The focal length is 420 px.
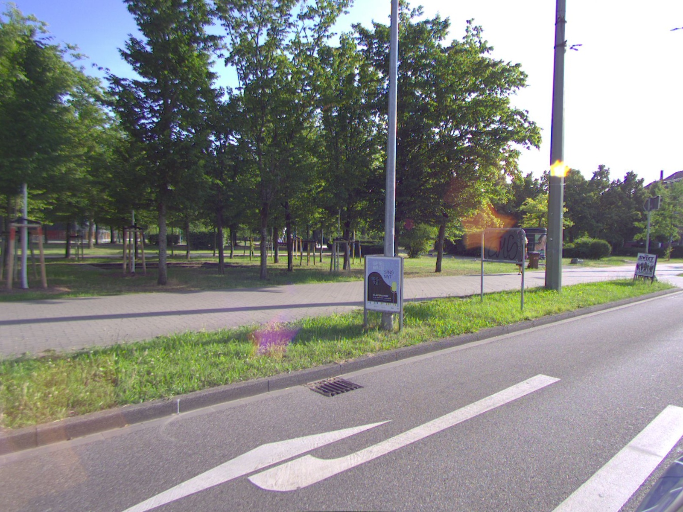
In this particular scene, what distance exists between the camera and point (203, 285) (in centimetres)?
1090

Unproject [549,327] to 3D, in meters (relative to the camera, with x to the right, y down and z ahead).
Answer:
(3.97, 1.32, 8.06)

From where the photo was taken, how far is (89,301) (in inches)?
320

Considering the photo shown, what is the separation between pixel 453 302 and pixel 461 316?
799 mm

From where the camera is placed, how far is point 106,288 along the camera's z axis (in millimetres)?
10167

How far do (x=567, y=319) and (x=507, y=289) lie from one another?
295 centimetres

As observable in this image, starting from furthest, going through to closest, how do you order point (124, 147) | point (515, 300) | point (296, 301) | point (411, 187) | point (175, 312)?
point (411, 187) > point (124, 147) > point (515, 300) > point (296, 301) > point (175, 312)

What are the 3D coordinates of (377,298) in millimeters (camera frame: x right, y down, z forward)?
(595, 664, 6939)

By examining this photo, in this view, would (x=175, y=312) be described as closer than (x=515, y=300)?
Yes

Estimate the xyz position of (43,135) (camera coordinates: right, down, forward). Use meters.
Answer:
(-6.40, -2.50, 9.17)

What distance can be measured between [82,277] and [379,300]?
33.1 feet

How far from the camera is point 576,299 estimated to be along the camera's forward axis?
11.0 metres

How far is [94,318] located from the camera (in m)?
6.70

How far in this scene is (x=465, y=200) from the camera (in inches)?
791

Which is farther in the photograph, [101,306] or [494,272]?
[494,272]

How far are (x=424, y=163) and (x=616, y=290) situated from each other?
810 centimetres

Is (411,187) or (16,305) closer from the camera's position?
(16,305)

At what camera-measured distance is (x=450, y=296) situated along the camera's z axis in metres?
10.2

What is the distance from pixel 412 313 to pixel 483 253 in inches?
112

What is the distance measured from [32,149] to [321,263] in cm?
1557

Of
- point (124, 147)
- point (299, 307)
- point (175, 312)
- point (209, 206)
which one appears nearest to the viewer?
point (175, 312)

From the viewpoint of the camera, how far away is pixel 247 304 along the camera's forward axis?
8249 mm

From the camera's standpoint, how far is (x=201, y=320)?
6.82 metres
